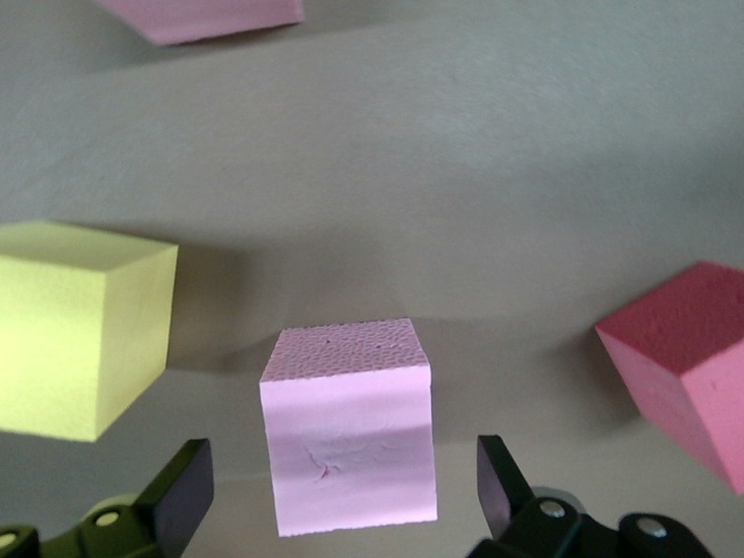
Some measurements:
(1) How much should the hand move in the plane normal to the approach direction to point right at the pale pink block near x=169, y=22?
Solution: 6.3 cm to the left; 15.2 cm up
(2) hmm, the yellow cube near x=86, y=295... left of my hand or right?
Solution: Left
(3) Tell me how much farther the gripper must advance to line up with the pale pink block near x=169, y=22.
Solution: Approximately 1.5 cm
